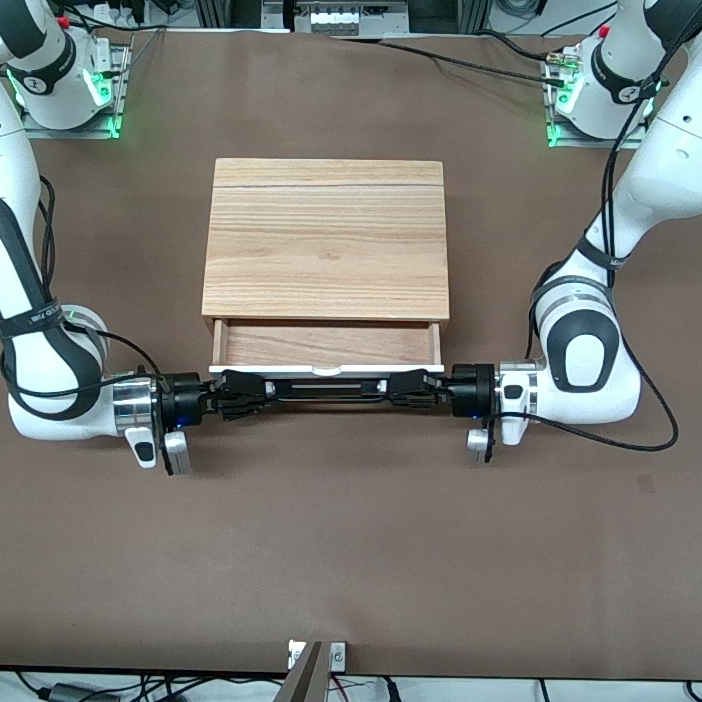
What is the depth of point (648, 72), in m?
1.12
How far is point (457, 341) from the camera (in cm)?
112.3
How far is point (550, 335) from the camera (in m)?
0.80
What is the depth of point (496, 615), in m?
0.98
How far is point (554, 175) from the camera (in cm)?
123.1
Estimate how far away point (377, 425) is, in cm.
107.6
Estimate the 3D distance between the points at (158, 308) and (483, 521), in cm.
65.6
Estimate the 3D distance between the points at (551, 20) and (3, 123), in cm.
210.4
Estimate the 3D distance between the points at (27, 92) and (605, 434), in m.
1.18
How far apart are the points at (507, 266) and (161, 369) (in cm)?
63.7
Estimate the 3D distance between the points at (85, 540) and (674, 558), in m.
0.92
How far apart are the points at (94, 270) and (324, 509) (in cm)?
59.1
